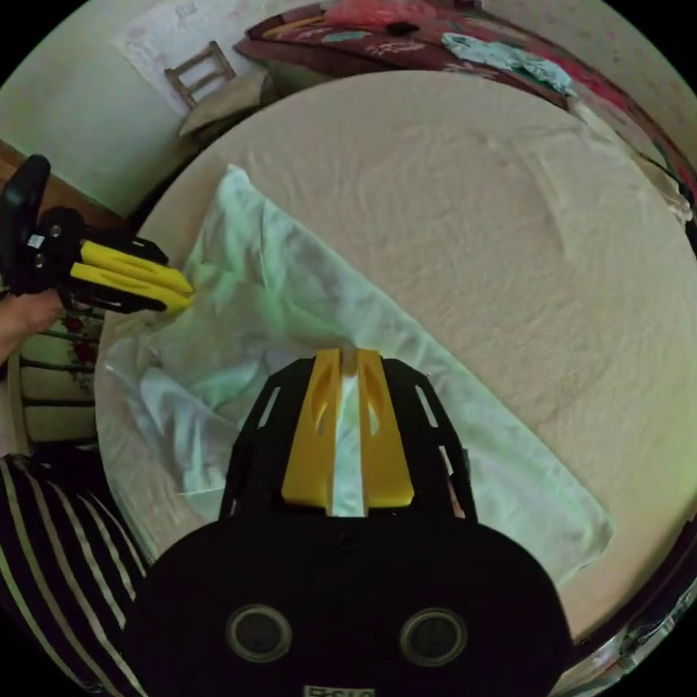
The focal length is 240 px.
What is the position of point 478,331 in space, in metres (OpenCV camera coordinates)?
(0.106, -0.014, 0.182)

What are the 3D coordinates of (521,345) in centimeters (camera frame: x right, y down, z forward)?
(14.4, -0.3, 17.4)

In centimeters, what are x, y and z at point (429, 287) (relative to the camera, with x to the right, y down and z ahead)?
(6.8, -5.1, 19.4)

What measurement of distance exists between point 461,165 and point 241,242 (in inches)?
9.77

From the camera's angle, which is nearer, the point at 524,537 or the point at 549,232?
the point at 524,537

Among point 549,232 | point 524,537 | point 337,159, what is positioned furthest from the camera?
point 337,159

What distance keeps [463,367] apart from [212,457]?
0.24m

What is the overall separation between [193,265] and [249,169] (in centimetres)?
14.8

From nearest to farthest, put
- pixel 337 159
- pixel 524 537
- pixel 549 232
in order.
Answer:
pixel 524 537
pixel 549 232
pixel 337 159

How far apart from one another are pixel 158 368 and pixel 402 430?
260 mm

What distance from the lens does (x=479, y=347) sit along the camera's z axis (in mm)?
181

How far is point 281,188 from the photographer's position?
9.35 inches

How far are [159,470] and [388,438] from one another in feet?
0.98

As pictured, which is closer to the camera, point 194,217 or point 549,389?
point 549,389

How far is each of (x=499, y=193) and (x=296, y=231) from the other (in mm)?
213

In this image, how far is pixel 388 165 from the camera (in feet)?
0.72

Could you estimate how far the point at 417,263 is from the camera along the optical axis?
0.650 feet

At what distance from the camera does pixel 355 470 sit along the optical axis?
7.13 inches

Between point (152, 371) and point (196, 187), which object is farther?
point (196, 187)

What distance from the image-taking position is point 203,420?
20.3 centimetres

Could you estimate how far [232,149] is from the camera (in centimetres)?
27.4

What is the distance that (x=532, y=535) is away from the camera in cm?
14.4

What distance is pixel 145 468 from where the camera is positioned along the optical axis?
22.1cm
